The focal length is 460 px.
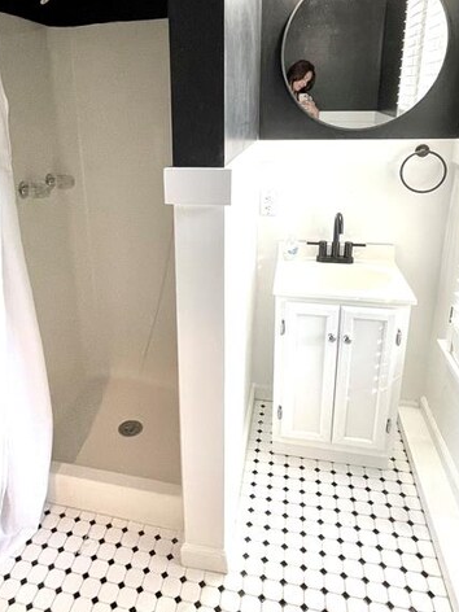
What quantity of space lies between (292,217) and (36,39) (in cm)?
142

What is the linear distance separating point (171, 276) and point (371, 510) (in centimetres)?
130

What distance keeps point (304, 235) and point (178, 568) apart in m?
1.41

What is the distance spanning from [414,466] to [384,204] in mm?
1100

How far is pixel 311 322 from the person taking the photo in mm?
1915

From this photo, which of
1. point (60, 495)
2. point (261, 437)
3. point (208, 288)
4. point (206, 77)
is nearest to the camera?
point (206, 77)

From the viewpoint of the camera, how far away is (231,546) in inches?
67.7

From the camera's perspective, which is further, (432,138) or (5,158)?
(432,138)

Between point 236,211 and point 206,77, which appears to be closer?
point 206,77

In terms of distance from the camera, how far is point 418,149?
6.38 feet

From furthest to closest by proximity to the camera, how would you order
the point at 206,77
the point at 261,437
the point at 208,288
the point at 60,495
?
1. the point at 261,437
2. the point at 60,495
3. the point at 208,288
4. the point at 206,77

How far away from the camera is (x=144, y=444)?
7.15 ft

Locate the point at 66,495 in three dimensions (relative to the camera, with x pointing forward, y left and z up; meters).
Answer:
(1.89, 0.66, -0.73)

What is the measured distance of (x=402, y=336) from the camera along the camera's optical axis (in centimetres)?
192

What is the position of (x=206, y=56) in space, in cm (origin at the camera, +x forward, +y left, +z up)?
(105, 6, 61)

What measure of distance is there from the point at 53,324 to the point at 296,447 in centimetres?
127

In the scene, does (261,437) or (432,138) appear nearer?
(432,138)

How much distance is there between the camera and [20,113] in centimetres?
180

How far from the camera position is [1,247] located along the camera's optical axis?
4.72 ft

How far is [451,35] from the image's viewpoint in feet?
5.86

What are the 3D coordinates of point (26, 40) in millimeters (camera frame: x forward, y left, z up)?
(1781, 886, 1157)

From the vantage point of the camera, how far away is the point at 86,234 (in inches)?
92.9

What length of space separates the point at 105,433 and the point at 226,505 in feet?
2.80
